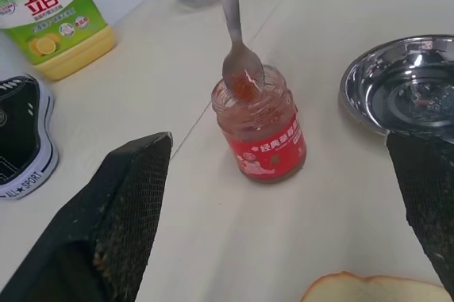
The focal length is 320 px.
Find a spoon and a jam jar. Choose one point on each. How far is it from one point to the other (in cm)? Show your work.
Spoon: pixel (242, 67), depth ≈ 19.8 cm
Jam jar: pixel (262, 131), depth ≈ 21.1 cm
Offset in the image plane ≈ 4.3 cm
Depth offset = 21.1 − 19.8 = 1.3 cm
Distance = √(offset in the image plane² + depth offset²) = √(4.3² + 1.3²) = 4.5 cm
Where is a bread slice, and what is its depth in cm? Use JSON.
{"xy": [344, 286], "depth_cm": 17.7}
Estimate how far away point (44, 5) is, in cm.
50.1
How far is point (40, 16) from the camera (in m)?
0.501
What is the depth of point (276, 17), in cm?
49.6
